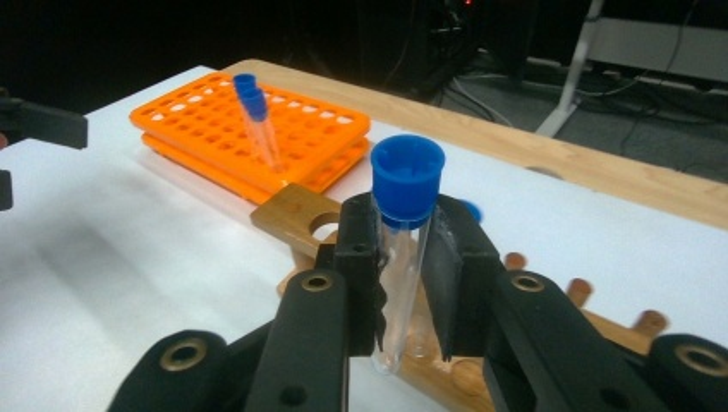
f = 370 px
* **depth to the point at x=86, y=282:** 0.29 metres
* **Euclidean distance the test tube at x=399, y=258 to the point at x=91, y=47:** 1.21 metres
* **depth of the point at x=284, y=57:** 1.63 metres
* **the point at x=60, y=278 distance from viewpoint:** 0.30 metres
